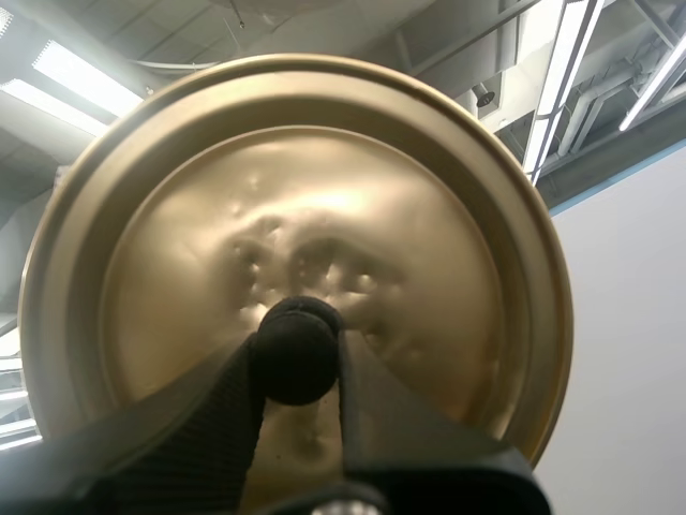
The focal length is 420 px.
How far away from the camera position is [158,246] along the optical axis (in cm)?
14.2

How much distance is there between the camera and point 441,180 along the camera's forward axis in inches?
5.66

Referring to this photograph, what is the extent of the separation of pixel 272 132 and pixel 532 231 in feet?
0.306

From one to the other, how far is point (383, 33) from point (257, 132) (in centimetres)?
272.3

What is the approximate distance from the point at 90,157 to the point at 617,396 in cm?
52.4

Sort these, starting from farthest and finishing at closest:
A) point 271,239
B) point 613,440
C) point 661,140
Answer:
point 661,140
point 613,440
point 271,239

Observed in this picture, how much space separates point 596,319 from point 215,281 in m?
0.466

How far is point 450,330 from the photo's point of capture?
141 mm

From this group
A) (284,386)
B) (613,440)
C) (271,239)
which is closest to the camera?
(284,386)

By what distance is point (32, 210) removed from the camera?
2.961m

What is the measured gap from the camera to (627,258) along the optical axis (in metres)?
0.467

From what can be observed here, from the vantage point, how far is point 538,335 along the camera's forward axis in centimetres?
13.4

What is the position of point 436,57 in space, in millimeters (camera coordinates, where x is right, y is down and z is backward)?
(583, -1344, -2801)

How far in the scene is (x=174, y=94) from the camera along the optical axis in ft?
0.447

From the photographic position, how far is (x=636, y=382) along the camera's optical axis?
44.6 centimetres

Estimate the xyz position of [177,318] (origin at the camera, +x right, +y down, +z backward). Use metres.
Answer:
(-0.059, 0.021, -0.142)

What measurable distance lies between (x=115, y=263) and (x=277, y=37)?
2.587 m

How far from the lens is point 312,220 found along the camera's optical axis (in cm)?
14.0

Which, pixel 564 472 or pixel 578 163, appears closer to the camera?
pixel 564 472

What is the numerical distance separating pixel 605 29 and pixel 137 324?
420.3 centimetres

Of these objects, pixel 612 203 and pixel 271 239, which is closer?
pixel 271 239

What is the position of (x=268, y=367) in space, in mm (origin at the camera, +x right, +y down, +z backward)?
(-23, 31, -118)

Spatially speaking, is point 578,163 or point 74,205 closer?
point 74,205
